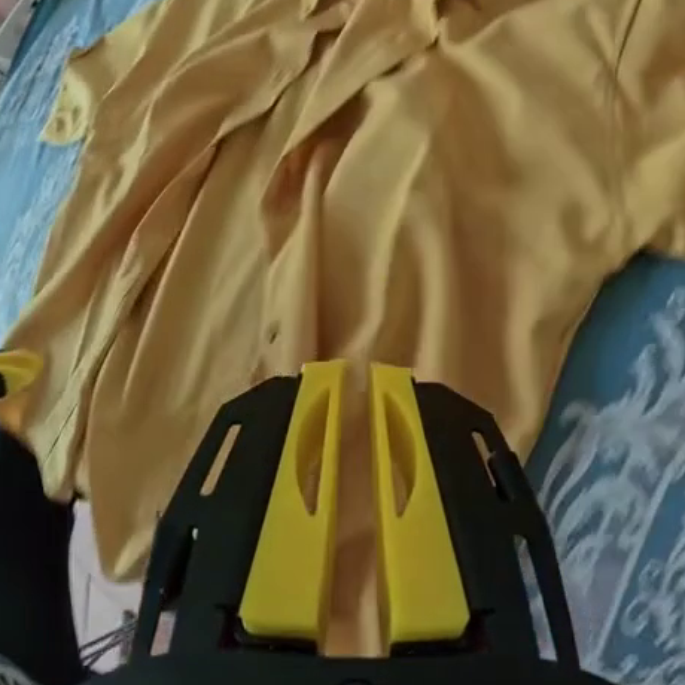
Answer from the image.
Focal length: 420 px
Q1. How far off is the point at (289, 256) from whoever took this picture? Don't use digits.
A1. thirty-three centimetres

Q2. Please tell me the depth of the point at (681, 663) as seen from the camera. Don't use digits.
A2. seventeen centimetres

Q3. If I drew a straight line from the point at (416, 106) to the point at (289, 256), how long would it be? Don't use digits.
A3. fifteen centimetres

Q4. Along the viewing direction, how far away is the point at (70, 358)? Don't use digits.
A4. forty-five centimetres

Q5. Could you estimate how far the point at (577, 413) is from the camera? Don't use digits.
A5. twenty-four centimetres

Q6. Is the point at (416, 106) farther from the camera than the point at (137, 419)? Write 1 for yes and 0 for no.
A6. 0

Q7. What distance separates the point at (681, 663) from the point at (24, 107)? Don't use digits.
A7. one hundred twenty-nine centimetres

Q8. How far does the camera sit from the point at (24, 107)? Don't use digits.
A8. sixty-eight centimetres

